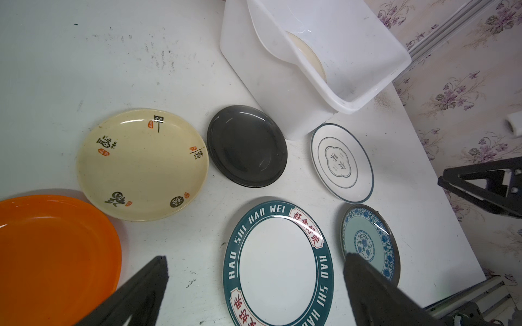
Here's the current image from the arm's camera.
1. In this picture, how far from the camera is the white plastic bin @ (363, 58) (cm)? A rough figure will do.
54 centimetres
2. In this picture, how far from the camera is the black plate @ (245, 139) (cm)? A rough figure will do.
34 centimetres
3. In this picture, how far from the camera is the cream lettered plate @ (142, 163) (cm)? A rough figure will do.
25 centimetres
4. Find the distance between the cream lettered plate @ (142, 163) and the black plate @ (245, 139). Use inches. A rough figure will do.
6 inches
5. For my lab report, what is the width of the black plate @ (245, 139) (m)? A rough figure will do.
0.15 metres
